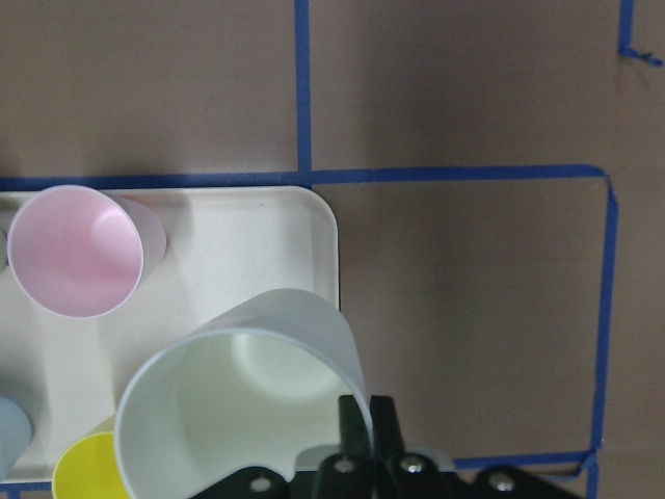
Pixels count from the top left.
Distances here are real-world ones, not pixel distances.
The distance separating the spot at pixel 536,156 and the spot at pixel 102,247 is roughly 341 mm.
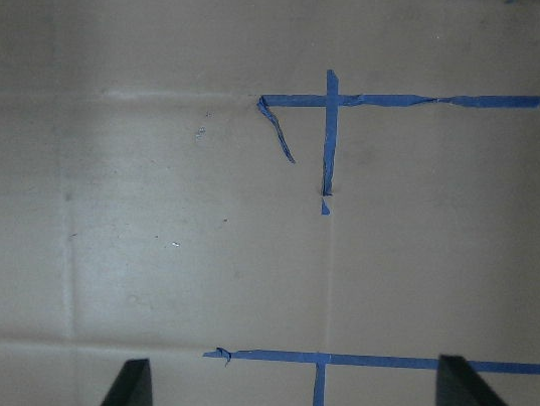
The distance separating the spot at pixel 182,231 and the spot at pixel 207,346 is roughly 116 mm.
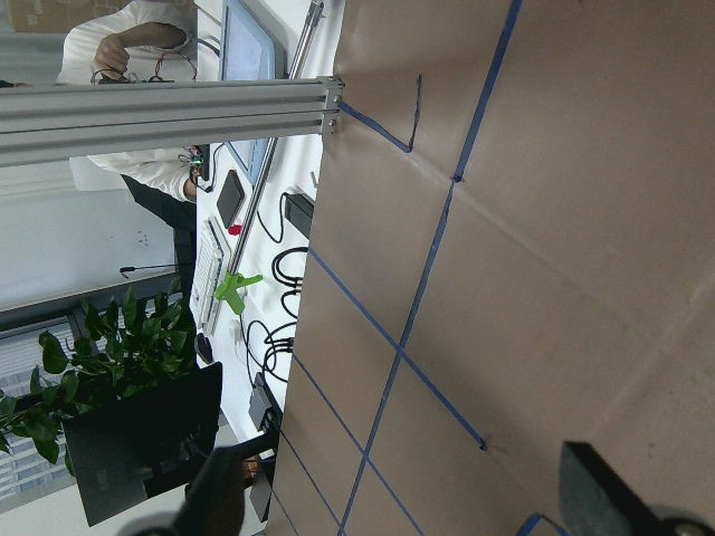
The distance separating the spot at pixel 650,246 and the spot at pixel 430,430 is roughly 375 mm.
